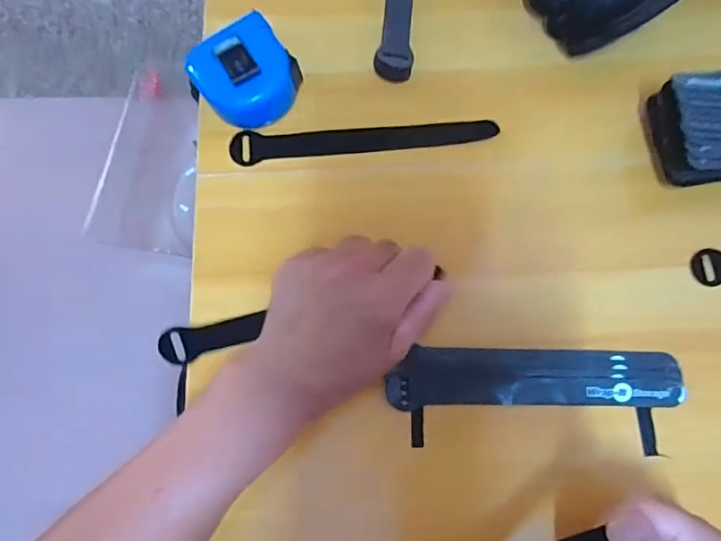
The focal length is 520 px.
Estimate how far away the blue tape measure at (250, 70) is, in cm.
38.2
